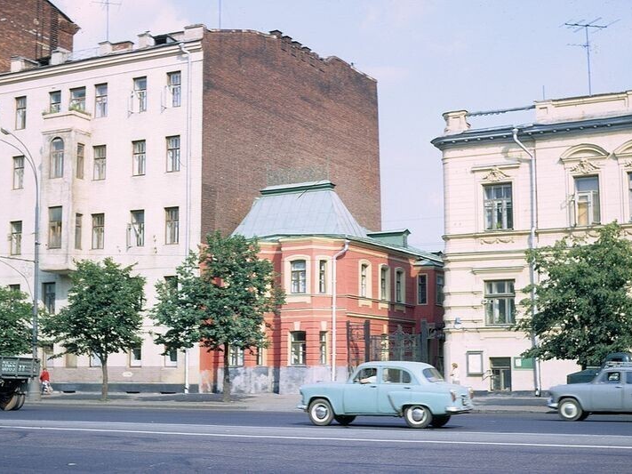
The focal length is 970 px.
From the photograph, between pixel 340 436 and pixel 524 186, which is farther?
pixel 524 186

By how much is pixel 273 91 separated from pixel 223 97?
4.69 m

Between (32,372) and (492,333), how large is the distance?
18584 millimetres

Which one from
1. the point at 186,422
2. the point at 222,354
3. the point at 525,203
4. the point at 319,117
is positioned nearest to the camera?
the point at 186,422

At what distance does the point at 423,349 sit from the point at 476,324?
2.77 meters

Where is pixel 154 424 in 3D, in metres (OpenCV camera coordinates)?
(-3.73, 4.32, 22.36)

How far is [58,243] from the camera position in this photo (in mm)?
51045

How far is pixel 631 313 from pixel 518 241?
8.37 metres

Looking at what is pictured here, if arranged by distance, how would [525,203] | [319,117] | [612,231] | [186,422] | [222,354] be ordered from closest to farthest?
1. [186,422]
2. [612,231]
3. [525,203]
4. [222,354]
5. [319,117]

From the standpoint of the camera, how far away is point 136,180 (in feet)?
166

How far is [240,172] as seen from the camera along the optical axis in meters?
51.3

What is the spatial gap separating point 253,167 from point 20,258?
45.4 feet

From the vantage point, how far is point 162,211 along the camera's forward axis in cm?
4969

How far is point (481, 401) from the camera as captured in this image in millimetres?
36234

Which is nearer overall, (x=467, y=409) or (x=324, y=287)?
(x=467, y=409)

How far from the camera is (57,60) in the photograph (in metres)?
54.6

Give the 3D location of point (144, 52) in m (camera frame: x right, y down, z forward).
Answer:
(-8.93, -9.62, 50.48)

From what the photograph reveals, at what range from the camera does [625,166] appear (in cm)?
3831

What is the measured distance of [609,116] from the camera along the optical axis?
3844 centimetres

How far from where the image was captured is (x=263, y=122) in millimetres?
53274

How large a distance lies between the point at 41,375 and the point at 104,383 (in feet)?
28.7

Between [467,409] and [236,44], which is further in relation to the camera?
[236,44]

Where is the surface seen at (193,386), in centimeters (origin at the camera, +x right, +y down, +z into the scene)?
(-599, 729, 4733)
